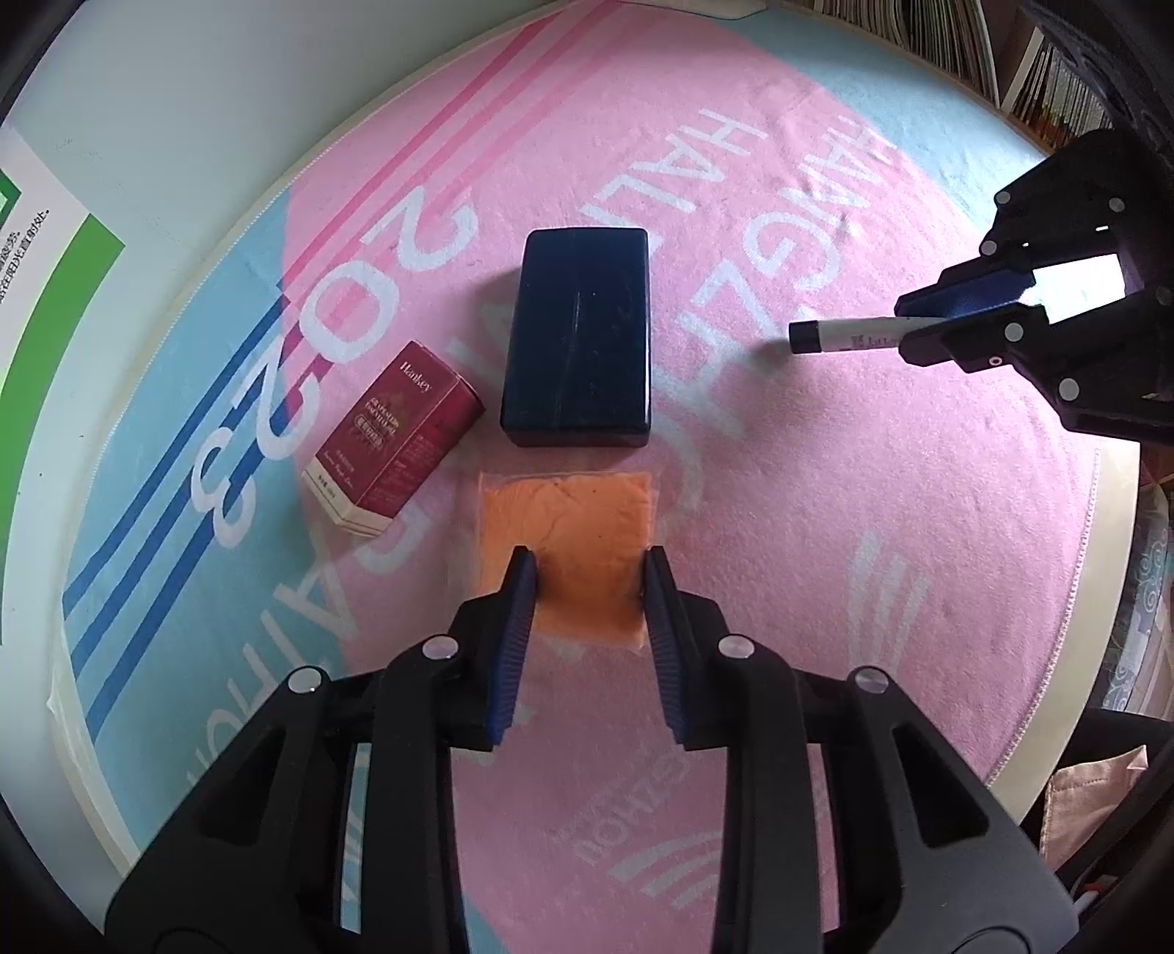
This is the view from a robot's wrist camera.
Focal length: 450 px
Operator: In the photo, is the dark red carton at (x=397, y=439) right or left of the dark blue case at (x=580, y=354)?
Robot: Left.
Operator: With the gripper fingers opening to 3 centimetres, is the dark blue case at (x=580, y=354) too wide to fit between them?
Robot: Yes.
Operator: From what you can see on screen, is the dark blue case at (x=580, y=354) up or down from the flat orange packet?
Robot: Up.
